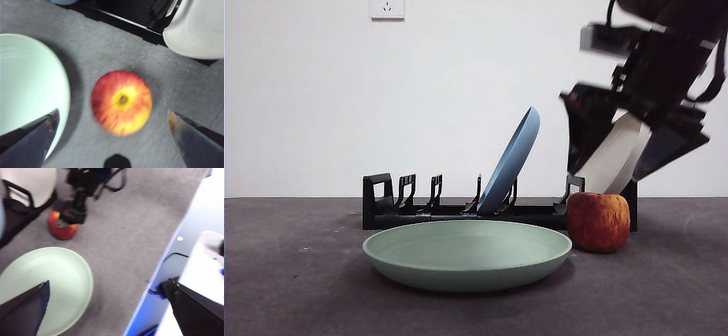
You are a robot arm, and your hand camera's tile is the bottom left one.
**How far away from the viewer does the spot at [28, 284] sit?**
In camera coordinates, the spot at [28, 284] has a depth of 42.4 centimetres.

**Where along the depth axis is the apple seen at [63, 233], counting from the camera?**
In camera coordinates, the apple seen at [63, 233] has a depth of 45.4 centimetres.

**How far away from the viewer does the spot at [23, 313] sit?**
Seen from the camera, the spot at [23, 313] lies at a depth of 9.8 centimetres.

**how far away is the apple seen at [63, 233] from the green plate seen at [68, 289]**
The green plate seen at [68, 289] and the apple seen at [63, 233] are 13.6 centimetres apart.

